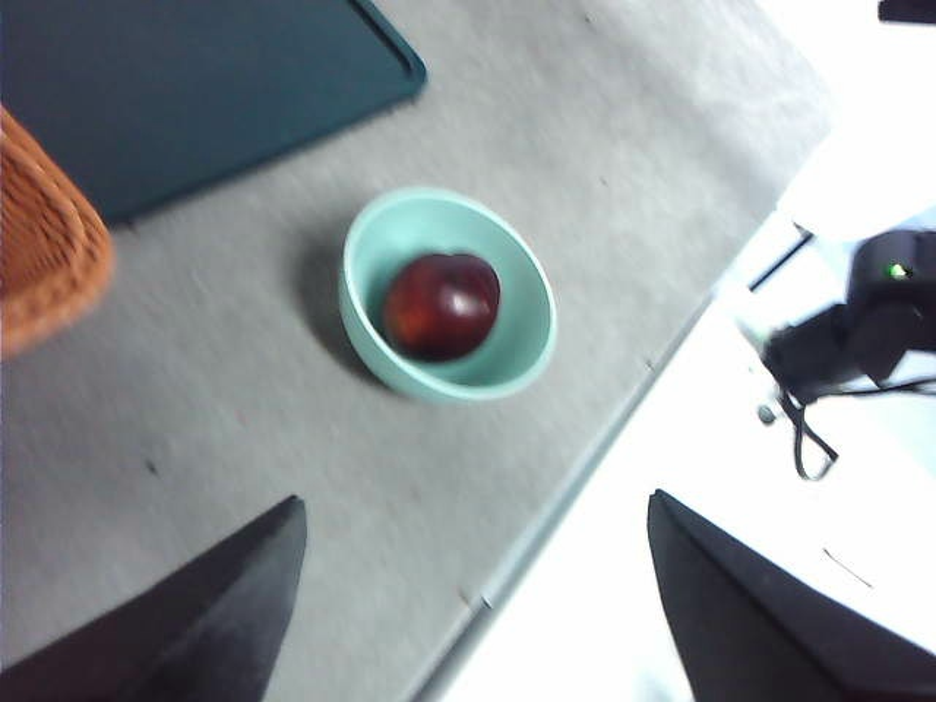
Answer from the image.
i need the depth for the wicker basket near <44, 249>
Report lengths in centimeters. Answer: Approx. 25.5 cm
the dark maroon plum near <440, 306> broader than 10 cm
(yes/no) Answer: No
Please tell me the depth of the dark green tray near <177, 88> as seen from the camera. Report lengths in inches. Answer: Approx. 14.5 in
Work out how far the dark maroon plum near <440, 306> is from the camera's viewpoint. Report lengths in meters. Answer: Approx. 0.336 m
